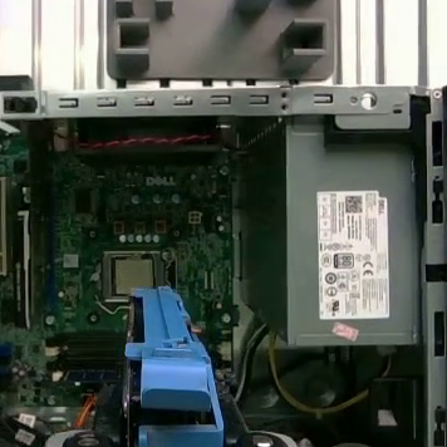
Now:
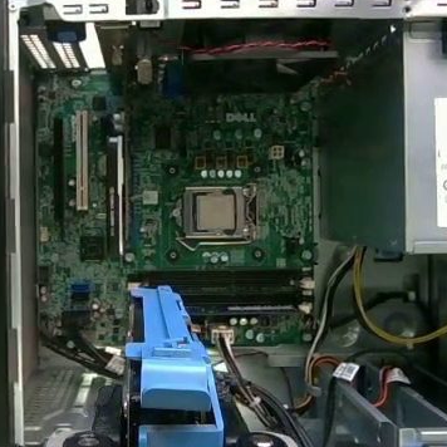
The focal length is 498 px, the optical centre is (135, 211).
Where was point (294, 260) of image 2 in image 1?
[213, 323]
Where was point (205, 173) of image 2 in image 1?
[123, 238]
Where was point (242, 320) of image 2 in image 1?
hidden
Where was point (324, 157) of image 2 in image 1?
[245, 219]
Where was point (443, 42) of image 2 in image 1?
[325, 135]
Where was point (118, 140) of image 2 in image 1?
[25, 214]
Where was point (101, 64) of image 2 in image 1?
[17, 131]
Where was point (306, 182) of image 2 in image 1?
[226, 246]
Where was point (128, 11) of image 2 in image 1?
[7, 110]
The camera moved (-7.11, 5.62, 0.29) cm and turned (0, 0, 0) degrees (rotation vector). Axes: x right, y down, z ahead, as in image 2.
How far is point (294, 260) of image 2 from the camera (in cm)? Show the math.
Match in image 1: (213, 323)
Lens distortion: small
Corrected for the turn = (213, 323) rotated by (0, 0, 0) degrees = (213, 323)
Parallax in x = 213 - 294 = -81 px
Pixels from centre = 213 - 135 = 78 px
Depth = (focal length · move right - pixels from centre · move ahead) / parallax = (498 · (-7.11) - 78 · 0.29) / (-81) = (-3540.78 - 22.62) / (-81) = -3563.4 / (-81) = 44.0 cm
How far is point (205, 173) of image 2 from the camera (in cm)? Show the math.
Match in image 1: (123, 238)
Lens distortion: small
Corrected for the turn = (123, 238) rotated by (0, 0, 0) degrees = (123, 238)
Parallax in x = 123 - 205 = -82 px
Pixels from centre = 123 - 135 = -12 px
Depth = (focal length · move right - pixels from centre · move ahead) / parallax = (498 · (-7.11) - (-12) · 0.29) / (-82) = (-3540.78 - (-3.48)) / (-82) = -3537.3 / (-82) = 43.1 cm
